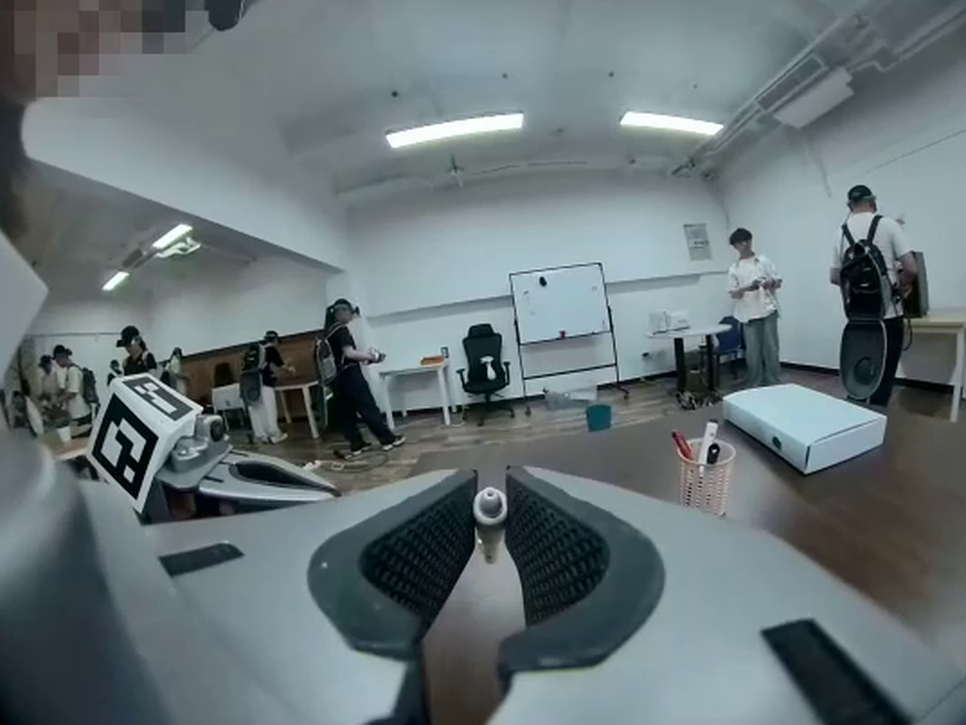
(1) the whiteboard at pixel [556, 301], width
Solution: 114.7 cm
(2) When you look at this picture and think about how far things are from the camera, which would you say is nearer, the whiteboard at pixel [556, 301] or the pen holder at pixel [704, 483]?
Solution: the pen holder
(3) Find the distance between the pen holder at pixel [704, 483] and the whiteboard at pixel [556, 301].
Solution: 308.3 cm
